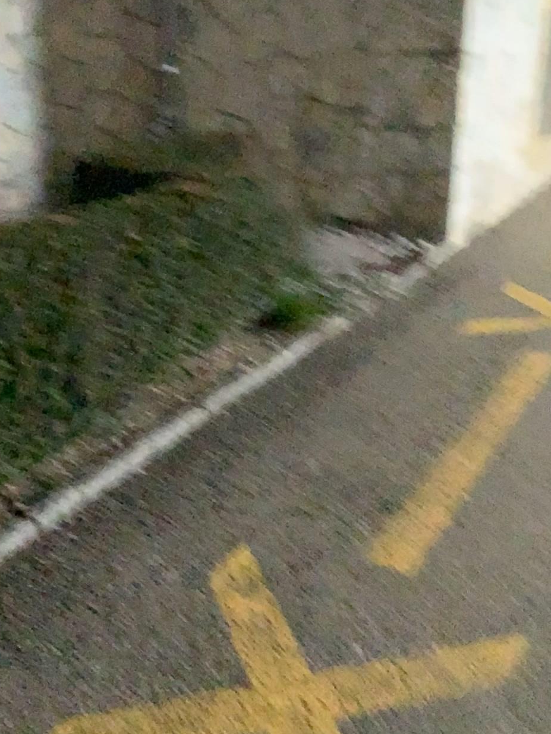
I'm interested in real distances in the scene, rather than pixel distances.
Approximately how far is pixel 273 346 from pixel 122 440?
1077mm

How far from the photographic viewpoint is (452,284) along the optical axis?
5.01m

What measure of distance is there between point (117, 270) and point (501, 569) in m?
1.48

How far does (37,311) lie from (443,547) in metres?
1.32

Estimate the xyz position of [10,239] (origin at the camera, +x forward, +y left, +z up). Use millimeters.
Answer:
(2735, 779, 374)

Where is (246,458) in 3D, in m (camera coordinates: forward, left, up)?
(3.17, 0.10, -0.31)

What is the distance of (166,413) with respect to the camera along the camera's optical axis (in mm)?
3373

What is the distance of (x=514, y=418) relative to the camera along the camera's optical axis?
11.6 feet

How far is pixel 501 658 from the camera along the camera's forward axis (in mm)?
2190

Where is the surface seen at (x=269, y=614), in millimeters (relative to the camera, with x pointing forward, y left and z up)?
(2291, 16, -597)

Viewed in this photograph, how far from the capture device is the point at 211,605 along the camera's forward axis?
2.38 meters

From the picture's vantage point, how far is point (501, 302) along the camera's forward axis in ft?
15.7

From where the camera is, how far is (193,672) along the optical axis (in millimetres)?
2173

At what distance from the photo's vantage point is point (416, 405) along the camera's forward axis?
12.0ft

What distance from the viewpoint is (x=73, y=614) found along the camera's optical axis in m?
2.34

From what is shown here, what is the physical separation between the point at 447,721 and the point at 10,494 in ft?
4.32
